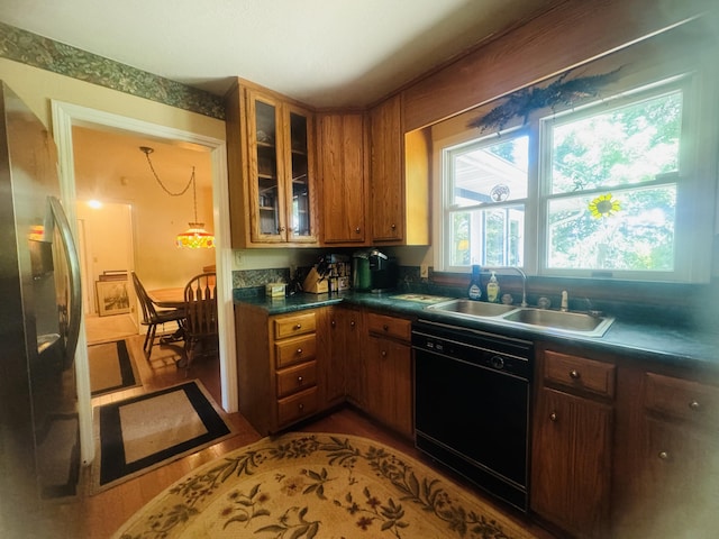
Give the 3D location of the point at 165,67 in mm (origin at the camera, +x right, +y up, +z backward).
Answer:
(-1262, 1313, -1877)

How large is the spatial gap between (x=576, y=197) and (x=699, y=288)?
0.69 meters

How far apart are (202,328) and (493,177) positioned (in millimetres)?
3292

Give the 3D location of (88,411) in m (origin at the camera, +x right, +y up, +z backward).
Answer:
(-1.69, -0.89, -1.80)

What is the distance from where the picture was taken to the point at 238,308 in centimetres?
224

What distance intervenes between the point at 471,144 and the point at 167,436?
305 cm

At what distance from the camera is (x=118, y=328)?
4.77 meters

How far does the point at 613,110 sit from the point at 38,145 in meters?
2.69

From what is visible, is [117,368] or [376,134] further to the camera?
[117,368]

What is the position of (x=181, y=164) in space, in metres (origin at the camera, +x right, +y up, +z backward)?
(-2.48, 1.46, -4.02)

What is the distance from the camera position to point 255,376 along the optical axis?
82.4 inches

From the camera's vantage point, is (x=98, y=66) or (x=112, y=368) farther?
(x=112, y=368)

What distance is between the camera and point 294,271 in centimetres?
266

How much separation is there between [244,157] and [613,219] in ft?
7.67

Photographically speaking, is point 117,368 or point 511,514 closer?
point 511,514

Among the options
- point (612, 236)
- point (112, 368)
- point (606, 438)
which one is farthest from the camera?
point (112, 368)

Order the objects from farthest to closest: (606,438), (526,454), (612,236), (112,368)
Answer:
(112,368) → (612,236) → (526,454) → (606,438)

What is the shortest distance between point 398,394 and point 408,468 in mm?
407

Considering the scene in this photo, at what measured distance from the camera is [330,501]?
150 centimetres

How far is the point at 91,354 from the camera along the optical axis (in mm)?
3615

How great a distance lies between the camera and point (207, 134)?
7.13 feet

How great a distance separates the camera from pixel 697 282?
1313 mm

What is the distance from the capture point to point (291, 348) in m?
1.99
